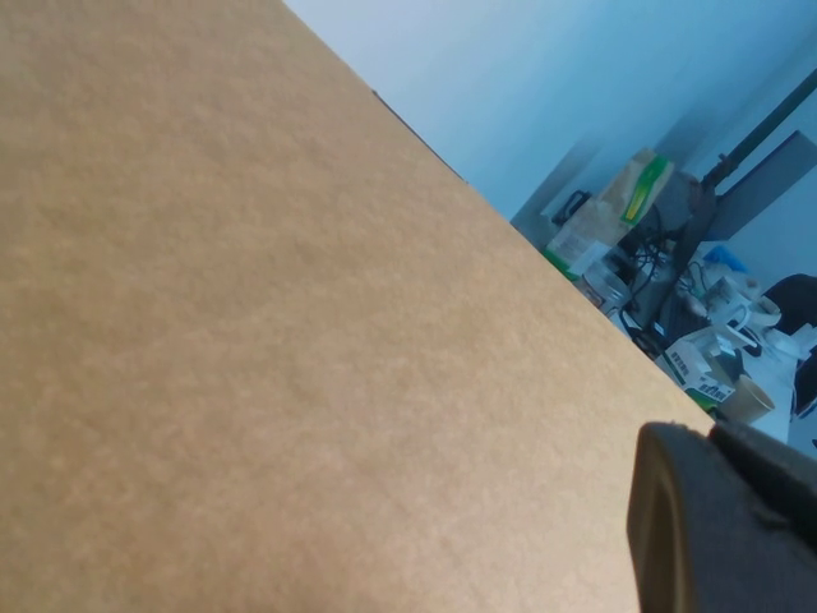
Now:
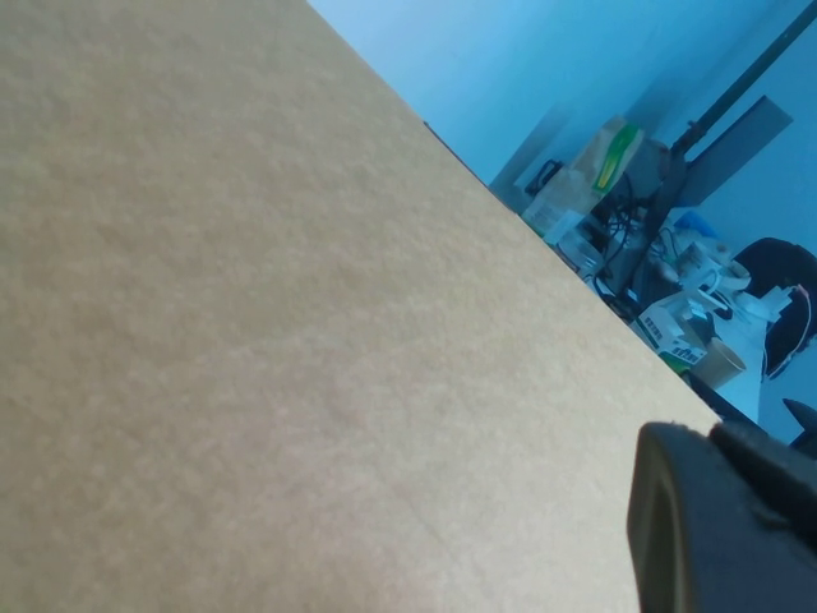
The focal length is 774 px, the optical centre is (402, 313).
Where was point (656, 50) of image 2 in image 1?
[688, 83]
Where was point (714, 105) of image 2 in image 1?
[746, 139]
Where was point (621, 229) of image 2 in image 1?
[648, 261]
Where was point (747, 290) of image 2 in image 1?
[777, 327]
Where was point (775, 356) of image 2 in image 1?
[805, 395]
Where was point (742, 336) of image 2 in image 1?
[771, 374]
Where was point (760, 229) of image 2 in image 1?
[791, 265]
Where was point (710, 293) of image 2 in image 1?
[739, 329]
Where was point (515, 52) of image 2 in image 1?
[544, 84]
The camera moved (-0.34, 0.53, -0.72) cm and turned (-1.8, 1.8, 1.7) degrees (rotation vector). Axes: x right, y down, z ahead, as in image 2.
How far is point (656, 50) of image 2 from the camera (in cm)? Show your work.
Match in image 1: (688, 83)
Lens distortion: small
Without the rotation = (688, 83) rotated by (1.8, -1.8, -1.7) degrees = (656, 51)
Parallax in y = 51 - 50 = 1 px, too small to triangulate
Depth by eye ≈ 130.2 cm
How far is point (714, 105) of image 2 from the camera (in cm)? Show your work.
Match in image 1: (746, 139)
Lens distortion: small
Without the rotation = (746, 139) rotated by (1.8, -1.8, -1.7) degrees = (714, 106)
Parallax in y = 106 - 105 = 1 px, too small to triangulate
Depth by eye ≈ 164.4 cm
